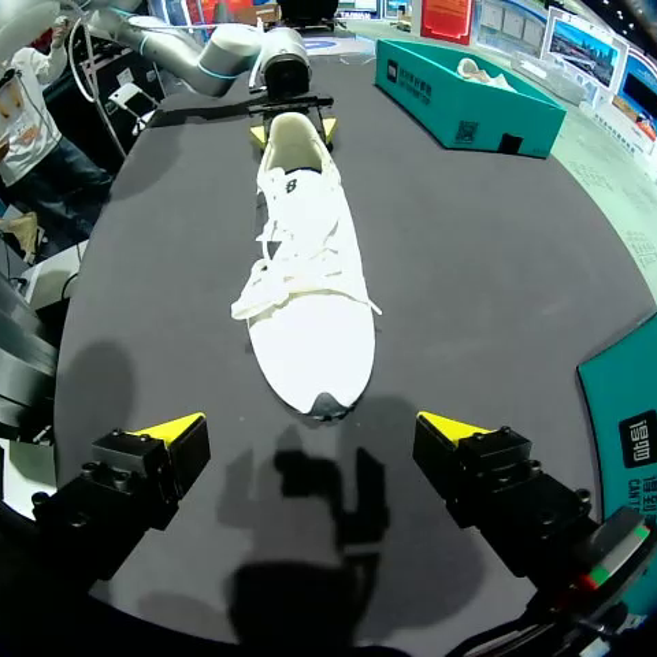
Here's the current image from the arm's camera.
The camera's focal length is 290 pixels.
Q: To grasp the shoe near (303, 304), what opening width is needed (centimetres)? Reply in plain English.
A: Maybe 9.3 centimeters.
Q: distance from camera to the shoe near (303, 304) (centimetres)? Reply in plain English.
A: The shoe near (303, 304) sits about 20.6 centimeters away.
